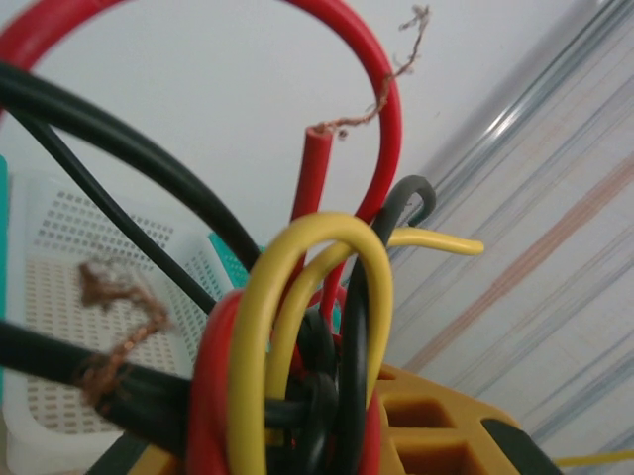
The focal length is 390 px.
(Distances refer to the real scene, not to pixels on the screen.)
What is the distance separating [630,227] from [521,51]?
43.0cm

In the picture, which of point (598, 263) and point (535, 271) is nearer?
point (598, 263)

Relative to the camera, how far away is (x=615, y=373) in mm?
625

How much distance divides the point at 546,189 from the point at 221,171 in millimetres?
635

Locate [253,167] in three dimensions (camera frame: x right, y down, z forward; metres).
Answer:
(-0.107, -0.120, 0.691)

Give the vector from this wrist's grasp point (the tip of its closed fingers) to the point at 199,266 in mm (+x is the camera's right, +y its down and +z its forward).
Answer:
(-172, 14, 490)

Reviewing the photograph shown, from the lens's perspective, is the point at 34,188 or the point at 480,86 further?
the point at 480,86

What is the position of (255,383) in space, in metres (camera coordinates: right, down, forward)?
(-0.008, 0.020, 0.052)

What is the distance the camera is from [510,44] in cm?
79.8

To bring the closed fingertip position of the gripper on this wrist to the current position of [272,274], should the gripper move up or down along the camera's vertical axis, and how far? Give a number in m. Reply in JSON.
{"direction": "up", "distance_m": 0.029}

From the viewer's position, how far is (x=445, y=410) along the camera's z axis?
6.7 centimetres

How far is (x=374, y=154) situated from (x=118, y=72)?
0.490m

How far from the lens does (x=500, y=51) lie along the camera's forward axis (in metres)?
0.800

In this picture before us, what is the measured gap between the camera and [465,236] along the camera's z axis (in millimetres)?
847

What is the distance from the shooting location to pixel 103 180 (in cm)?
58.3

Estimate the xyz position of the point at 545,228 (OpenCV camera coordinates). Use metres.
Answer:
(0.456, -0.014, 0.751)

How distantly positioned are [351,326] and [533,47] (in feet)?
3.285

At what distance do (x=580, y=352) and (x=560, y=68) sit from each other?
0.575 metres

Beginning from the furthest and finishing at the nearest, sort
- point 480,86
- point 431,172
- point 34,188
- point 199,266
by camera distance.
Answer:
1. point 431,172
2. point 480,86
3. point 199,266
4. point 34,188

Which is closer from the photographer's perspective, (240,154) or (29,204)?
(29,204)

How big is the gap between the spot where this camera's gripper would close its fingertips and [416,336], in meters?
0.810

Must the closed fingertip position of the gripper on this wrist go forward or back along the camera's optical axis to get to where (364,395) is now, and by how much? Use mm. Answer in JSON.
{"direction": "back", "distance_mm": 31}

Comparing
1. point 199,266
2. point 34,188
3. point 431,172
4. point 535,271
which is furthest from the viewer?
point 431,172

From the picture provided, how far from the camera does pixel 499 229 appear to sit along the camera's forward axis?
2.639ft

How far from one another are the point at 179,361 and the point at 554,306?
65.2 cm

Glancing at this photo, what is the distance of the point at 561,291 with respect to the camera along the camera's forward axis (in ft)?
2.313

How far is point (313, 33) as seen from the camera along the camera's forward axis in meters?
0.584
